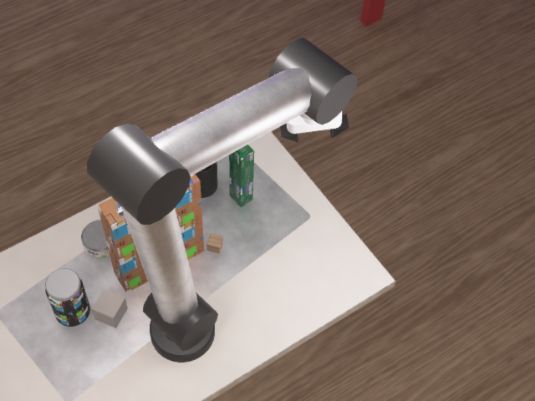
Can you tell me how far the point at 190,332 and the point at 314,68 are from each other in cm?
60.8

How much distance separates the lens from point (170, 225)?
140.0 centimetres

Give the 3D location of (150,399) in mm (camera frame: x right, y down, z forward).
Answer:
(-244, 414, 1788)

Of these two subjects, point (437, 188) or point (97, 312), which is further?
point (437, 188)

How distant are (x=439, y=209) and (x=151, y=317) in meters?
1.545

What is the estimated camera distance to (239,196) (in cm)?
201.8

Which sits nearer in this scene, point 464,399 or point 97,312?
point 97,312

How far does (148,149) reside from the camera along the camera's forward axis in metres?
1.270

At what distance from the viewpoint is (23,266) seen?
1.948 meters

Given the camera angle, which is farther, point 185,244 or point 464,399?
point 464,399

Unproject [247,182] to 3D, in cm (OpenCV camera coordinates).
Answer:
(-4.7, -4.1, 198.1)

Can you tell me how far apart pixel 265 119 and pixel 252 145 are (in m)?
0.752

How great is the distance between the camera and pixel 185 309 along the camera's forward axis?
5.516 ft

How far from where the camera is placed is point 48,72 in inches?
131.10

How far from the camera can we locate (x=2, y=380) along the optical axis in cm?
180.1

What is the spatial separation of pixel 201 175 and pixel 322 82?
0.598 meters

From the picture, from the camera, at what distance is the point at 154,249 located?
4.711 ft

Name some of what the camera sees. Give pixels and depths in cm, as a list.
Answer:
- box (242, 175): 193.8 cm
- jar (67, 296): 176.0 cm
